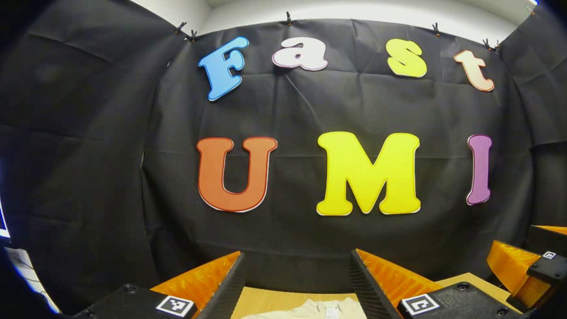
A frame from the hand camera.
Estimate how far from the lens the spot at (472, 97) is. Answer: 553 millimetres
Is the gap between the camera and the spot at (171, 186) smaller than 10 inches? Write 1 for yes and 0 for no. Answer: 0
